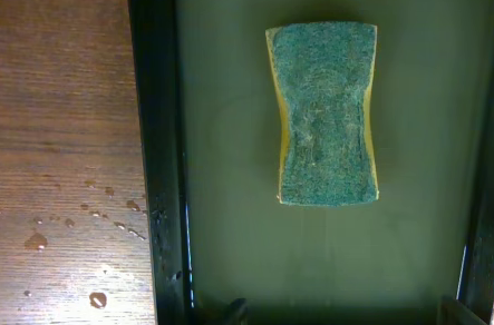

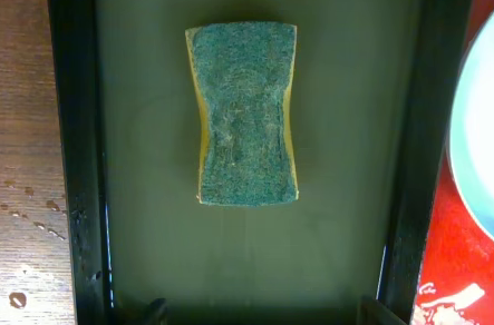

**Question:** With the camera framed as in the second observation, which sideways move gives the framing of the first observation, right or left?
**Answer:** Left.

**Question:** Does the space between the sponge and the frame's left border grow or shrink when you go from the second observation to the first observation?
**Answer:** Grow.

